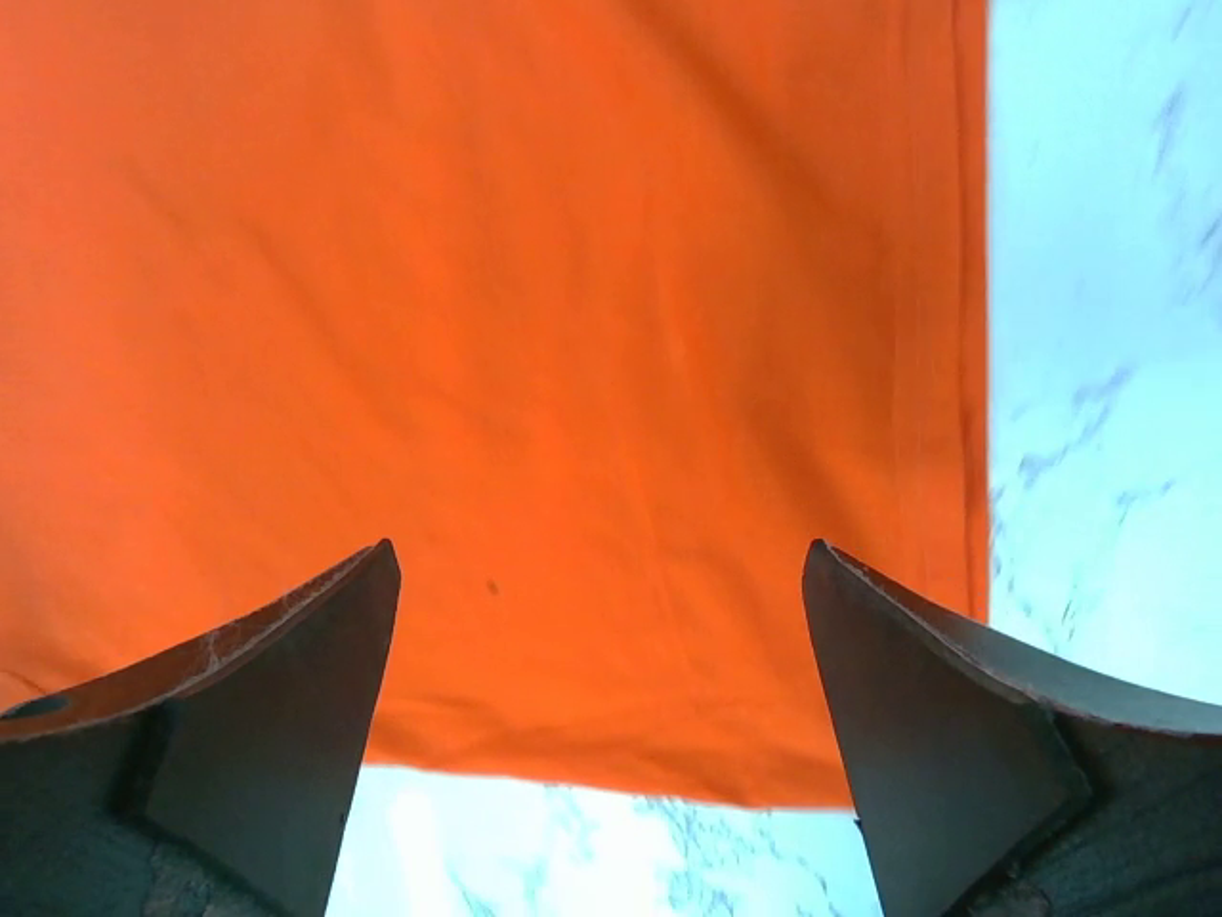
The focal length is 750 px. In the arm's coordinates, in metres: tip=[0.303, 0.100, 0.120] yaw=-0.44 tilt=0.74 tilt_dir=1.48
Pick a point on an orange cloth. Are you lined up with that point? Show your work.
Orange cloth: at (587, 300)
Spot straight below the gripper: (694, 468)
Gap right in the image ≈ -0.037 m
Gap up in the image ≈ 0.055 m
Image right, in the arm's axes = (cos(yaw), sin(yaw)) = (cos(-0.44), sin(-0.44)) = (0.905, -0.426)
Image up, in the arm's axes = (-sin(yaw), cos(yaw)) = (0.426, 0.905)
Move = gap right × image right + gap up × image up = -0.037 × (0.905, -0.426) + 0.055 × (0.426, 0.905) = (-0.010, 0.066) m
New position = tip + move = (0.303, 0.100) + (-0.010, 0.066) = (0.293, 0.166) m
Distance to move = √((-0.010)² + 0.066²) = 0.067 m
Lined up (within 0.02 m)? 0.067 ≥ 0.02, so no
